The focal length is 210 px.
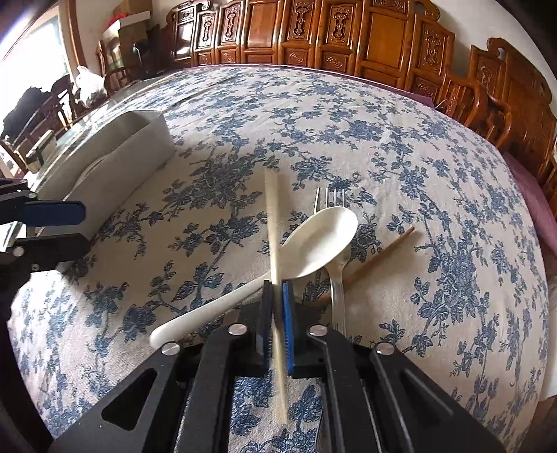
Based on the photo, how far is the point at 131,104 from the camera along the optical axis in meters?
0.403

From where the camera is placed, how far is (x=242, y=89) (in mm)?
349

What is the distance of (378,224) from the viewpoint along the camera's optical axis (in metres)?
0.158

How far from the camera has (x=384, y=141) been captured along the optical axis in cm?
23.0

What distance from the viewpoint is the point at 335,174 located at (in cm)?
19.2

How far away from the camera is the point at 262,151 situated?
8.42 inches

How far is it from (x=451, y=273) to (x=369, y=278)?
80mm

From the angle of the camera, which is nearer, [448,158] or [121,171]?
[121,171]

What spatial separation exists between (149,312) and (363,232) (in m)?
0.167

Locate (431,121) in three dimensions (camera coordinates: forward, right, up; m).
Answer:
(0.295, 0.301, 0.222)

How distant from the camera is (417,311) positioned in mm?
118

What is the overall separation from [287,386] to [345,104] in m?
0.377

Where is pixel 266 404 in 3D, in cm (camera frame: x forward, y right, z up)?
(9.2, -0.6, -9.4)

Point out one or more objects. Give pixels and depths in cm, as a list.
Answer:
- pale chopstick (272, 216): 16.1 cm
- metal tray (115, 167): 15.5 cm
- white spoon (313, 244): 13.9 cm
- metal fork (336, 280): 13.1 cm
- brown chopstick (379, 256): 14.2 cm

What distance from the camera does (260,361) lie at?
6.6 cm

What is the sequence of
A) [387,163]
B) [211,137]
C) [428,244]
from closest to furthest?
[428,244] < [387,163] < [211,137]

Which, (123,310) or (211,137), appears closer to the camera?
(123,310)

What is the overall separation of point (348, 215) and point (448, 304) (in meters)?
0.106
